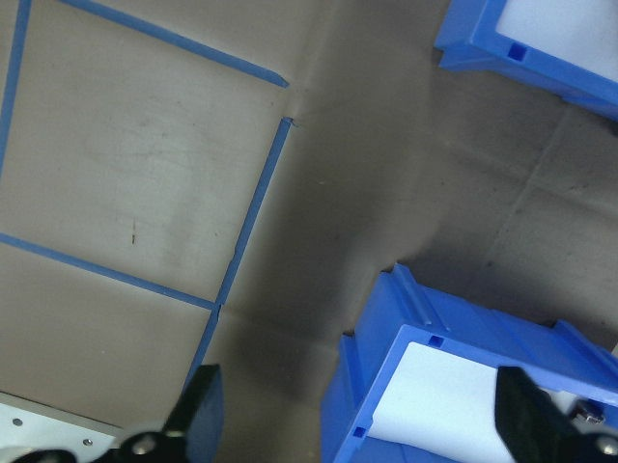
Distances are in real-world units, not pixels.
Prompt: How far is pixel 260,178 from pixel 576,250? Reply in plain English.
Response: About 326 millimeters.

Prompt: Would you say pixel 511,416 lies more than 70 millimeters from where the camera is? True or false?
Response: True.

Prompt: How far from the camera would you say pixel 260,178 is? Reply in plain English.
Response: Depth: 428 millimeters.

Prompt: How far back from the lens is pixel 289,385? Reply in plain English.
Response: 500 millimeters, roughly.

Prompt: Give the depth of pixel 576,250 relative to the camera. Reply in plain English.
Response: Estimated at 452 millimeters.

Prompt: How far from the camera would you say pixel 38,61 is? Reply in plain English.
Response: Depth: 394 millimeters.

